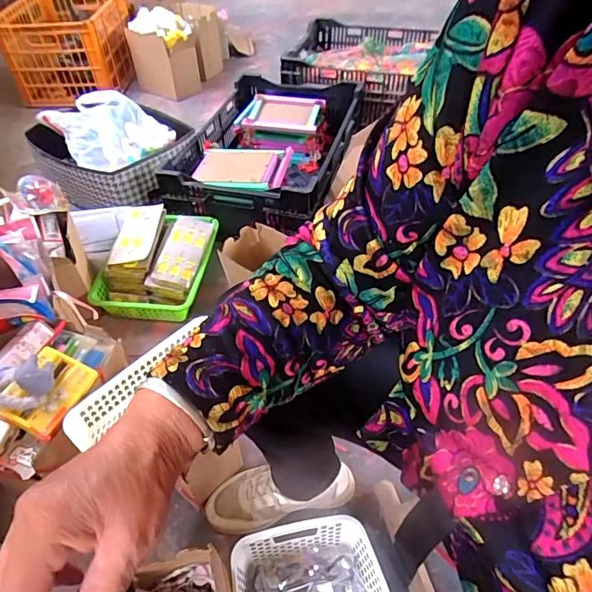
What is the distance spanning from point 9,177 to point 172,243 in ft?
3.387

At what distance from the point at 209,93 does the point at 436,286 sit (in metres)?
1.972

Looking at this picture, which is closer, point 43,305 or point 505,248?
point 505,248

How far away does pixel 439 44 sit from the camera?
0.764 ft

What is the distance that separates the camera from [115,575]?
8.07 inches

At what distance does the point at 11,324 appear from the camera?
68.5 cm

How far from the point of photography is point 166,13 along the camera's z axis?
1807 mm

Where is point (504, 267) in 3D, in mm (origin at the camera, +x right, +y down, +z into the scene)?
(99, -13, 222)

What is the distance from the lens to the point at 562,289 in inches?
8.02

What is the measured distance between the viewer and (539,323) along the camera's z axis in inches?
8.48

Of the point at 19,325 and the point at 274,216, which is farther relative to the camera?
the point at 274,216

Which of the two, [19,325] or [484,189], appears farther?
[19,325]

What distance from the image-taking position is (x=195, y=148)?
4.212 ft

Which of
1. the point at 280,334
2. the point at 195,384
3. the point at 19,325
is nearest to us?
the point at 195,384

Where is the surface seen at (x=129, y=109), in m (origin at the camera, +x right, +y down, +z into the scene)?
(-0.497, -0.550, 1.338)

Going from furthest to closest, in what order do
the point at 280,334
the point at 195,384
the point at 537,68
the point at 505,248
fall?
the point at 280,334 > the point at 195,384 > the point at 505,248 > the point at 537,68

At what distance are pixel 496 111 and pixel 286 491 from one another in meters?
0.609

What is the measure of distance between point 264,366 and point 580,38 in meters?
0.222

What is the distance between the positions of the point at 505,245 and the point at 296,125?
132.0cm

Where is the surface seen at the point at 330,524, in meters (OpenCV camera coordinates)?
(0.049, 0.330, 0.625)

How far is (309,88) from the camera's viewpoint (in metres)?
1.498

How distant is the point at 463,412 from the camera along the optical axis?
0.259m

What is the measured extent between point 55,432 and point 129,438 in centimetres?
41.9
